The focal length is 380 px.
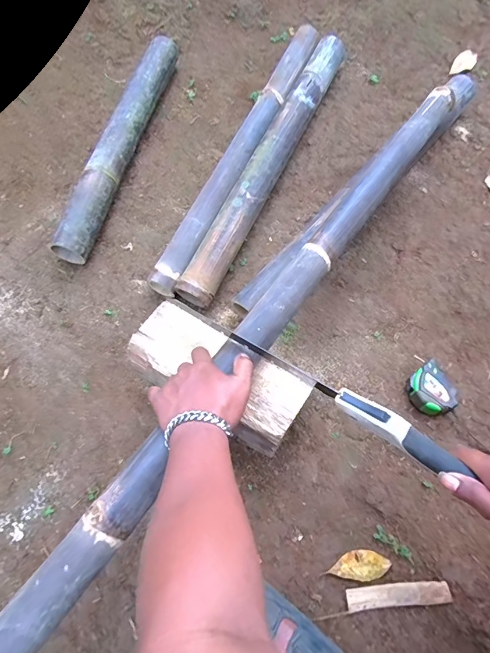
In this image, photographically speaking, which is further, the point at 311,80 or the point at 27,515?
the point at 311,80

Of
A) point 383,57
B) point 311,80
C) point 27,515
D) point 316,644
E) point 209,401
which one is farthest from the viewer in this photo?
point 383,57

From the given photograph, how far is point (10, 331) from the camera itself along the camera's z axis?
2.414 ft

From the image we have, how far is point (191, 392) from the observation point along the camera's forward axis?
0.433 meters

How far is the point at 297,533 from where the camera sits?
584 millimetres

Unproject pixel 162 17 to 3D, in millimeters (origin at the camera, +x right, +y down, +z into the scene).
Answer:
(-218, -810, 1003)

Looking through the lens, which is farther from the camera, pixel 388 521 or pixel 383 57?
pixel 383 57

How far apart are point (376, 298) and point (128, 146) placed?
60.6 centimetres

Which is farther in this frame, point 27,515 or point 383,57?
point 383,57

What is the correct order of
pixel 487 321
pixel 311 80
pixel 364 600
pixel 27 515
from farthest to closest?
1. pixel 311 80
2. pixel 487 321
3. pixel 27 515
4. pixel 364 600

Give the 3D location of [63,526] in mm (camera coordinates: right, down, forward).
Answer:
(-286, 314, 601)

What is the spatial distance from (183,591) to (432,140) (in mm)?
891

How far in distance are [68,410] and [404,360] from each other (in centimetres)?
60.0

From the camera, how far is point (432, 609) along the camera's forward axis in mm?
538

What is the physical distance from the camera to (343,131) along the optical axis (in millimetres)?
856

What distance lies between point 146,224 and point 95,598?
2.174ft

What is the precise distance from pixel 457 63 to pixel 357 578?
1.093 metres

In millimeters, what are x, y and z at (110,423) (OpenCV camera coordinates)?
(-232, 167, 660)

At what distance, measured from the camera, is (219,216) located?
73.4cm

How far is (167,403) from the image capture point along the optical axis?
44.2cm

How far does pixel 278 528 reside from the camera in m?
0.587

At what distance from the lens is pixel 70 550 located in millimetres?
413

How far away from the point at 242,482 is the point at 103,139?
28.47 inches
